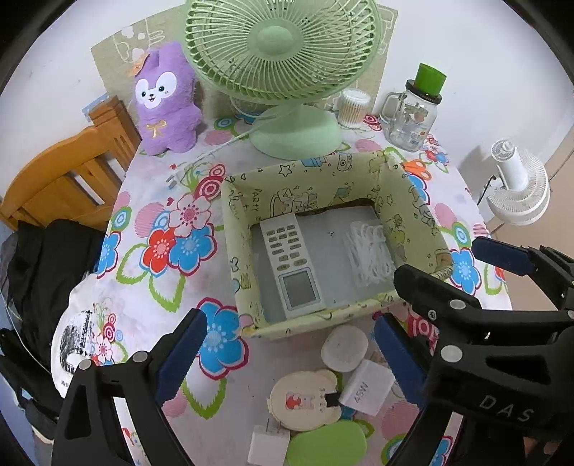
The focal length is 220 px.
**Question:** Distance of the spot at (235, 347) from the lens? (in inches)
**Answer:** approx. 9.0 in

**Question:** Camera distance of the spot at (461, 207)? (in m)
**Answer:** approx. 0.320 m

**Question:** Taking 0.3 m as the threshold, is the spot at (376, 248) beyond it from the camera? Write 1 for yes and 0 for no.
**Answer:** 0

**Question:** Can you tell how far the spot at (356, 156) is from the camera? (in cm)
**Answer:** approx. 21.8 cm

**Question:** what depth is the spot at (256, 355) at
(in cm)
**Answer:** approx. 22.6 cm

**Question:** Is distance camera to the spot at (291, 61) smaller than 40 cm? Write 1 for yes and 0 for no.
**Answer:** 1

